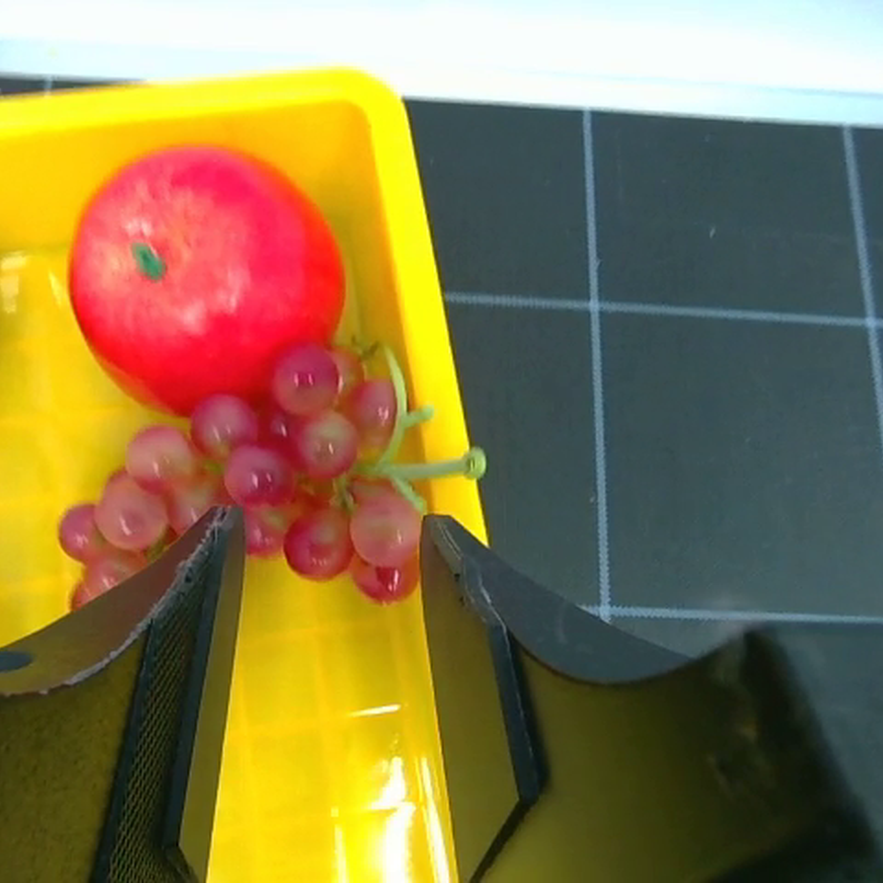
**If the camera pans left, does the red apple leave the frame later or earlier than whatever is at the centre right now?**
later

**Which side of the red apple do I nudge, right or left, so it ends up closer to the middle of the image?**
left

